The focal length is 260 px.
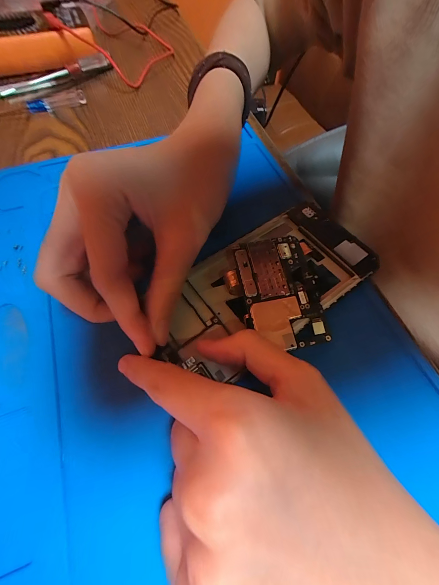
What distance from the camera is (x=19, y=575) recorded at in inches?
3.90

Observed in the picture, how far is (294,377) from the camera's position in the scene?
10.8 centimetres

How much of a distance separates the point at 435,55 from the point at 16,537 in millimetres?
351

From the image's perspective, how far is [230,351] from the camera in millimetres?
122

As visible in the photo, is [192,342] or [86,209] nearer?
[86,209]

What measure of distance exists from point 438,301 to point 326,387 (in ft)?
0.627

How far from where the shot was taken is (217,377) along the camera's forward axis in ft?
0.437

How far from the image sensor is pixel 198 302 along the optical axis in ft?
0.499

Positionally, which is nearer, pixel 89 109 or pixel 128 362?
pixel 128 362

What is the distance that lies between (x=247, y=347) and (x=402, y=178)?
224 millimetres

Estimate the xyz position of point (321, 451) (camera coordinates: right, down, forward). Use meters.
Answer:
(0.032, 0.049, 0.079)

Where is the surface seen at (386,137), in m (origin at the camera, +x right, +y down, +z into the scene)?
(0.140, -0.130, 0.216)

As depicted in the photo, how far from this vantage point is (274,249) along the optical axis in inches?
6.00

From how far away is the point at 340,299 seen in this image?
0.152 metres

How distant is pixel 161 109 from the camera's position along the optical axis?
0.261 metres

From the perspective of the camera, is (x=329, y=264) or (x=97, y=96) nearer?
(x=329, y=264)

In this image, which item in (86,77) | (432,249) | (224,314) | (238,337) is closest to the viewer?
(238,337)

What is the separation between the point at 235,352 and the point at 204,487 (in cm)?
6.0

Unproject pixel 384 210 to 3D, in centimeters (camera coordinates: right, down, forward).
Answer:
(16.1, -8.0, 25.1)

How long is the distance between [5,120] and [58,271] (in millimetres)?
244

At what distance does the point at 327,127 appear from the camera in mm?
803

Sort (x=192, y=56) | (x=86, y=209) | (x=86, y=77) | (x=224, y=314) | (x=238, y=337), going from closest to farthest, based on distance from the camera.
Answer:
(x=86, y=209) → (x=238, y=337) → (x=224, y=314) → (x=86, y=77) → (x=192, y=56)
